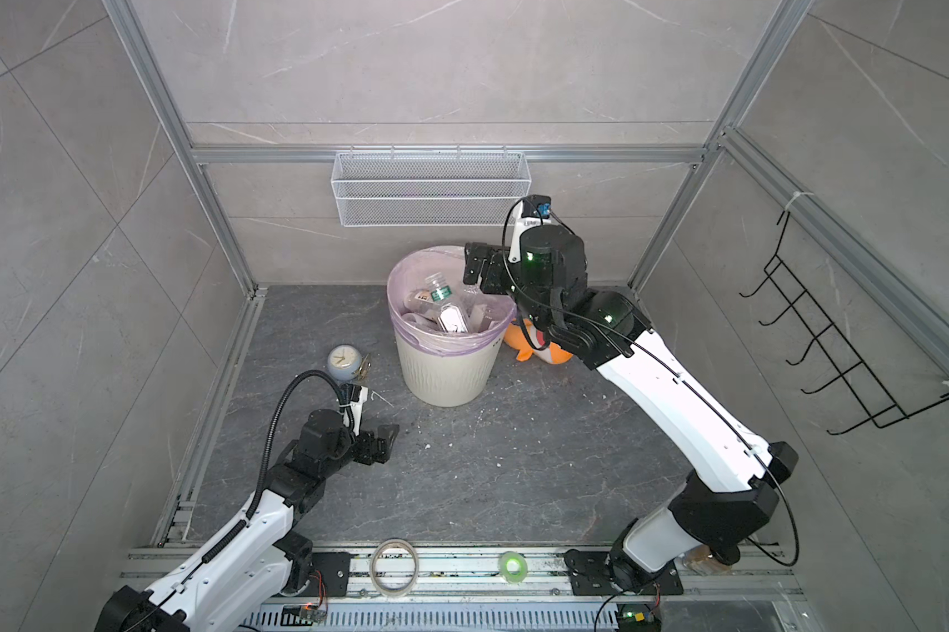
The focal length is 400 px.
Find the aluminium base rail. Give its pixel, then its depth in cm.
(340, 590), 73.4 cm
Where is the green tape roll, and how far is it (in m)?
(513, 566), 0.768 m
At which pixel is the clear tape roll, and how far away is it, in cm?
(387, 542), 77.3 cm
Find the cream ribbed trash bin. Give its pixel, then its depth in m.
(465, 376), 0.852 m
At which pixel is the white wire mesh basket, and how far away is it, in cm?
(378, 194), 95.2 cm
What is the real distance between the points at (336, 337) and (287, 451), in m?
0.48
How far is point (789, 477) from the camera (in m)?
0.42
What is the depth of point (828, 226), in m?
0.66
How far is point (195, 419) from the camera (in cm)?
100.7
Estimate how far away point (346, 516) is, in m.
0.82
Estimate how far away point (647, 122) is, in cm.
88.9
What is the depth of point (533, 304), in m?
0.50
